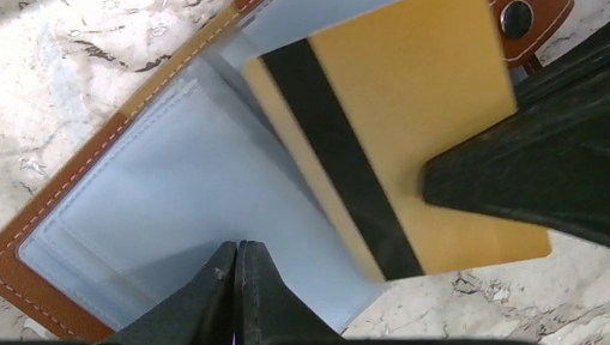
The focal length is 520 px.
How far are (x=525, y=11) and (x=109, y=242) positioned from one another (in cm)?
12.4

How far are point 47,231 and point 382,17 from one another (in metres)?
0.101

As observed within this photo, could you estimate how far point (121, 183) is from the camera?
13.7cm

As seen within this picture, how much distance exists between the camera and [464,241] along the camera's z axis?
0.144 m

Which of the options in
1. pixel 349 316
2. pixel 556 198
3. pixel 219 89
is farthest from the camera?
pixel 349 316

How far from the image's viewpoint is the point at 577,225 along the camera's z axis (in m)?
0.123

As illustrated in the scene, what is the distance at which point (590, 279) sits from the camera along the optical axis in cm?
22.8

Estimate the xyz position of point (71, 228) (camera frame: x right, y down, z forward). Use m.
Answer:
(-0.063, 0.015, 0.135)

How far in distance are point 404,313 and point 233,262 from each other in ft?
0.287

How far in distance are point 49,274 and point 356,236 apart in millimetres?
85

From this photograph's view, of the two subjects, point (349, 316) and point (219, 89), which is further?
point (349, 316)

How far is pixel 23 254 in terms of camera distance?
0.133 metres

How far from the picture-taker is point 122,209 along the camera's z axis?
0.453ft

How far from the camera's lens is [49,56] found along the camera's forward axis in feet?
0.430

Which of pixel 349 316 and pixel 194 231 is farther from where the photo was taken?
pixel 349 316

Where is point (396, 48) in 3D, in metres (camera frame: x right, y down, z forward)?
(0.020, -0.027, 0.116)

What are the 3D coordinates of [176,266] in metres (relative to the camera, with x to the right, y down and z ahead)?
(-0.037, 0.027, 0.146)

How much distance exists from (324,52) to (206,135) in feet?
0.143

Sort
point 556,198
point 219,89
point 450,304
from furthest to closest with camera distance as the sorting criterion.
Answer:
point 450,304 → point 219,89 → point 556,198

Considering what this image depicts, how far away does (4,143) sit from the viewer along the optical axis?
0.425ft

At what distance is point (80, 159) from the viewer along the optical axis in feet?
0.446

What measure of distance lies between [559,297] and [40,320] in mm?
198
